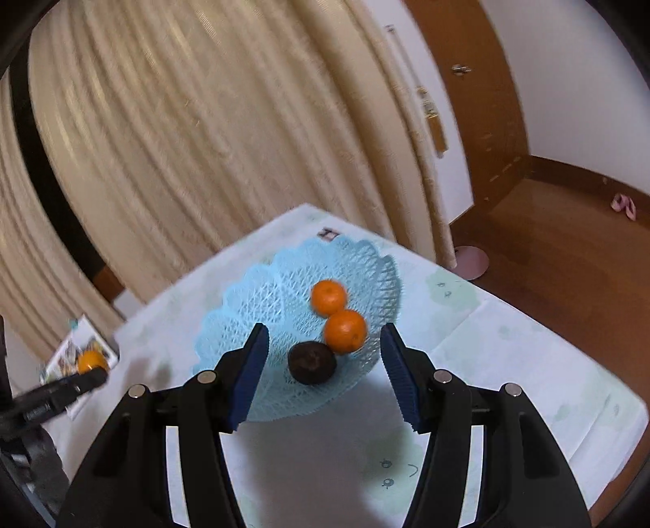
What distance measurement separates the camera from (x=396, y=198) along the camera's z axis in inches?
36.60

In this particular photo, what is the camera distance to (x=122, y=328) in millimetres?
521

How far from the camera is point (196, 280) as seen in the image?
0.534m

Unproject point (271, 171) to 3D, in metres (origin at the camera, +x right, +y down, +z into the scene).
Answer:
(-0.180, -0.331, 0.822)

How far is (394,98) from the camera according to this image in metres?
0.746

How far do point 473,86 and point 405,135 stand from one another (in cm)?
92.7

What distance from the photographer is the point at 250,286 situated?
0.316m

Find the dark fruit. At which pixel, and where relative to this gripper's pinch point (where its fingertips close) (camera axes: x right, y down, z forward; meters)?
[312, 361], offset (-0.009, 0.046, 0.075)

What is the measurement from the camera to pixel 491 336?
0.559ft

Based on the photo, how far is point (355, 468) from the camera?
0.449ft

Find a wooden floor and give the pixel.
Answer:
(568, 260)

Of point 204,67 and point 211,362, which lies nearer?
point 211,362

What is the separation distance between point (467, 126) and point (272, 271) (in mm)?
1500

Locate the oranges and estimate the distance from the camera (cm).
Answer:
[345, 330], 21.1 cm

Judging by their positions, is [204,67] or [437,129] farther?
[437,129]

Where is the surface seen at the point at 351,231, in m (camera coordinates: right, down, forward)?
(0.051, -0.059, 0.431)

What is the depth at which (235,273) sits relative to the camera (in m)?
0.478

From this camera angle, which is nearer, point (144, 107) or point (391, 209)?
point (144, 107)

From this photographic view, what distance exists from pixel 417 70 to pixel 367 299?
4.146 feet

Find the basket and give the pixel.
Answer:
[252, 292]

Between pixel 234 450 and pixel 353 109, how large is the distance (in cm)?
97.0
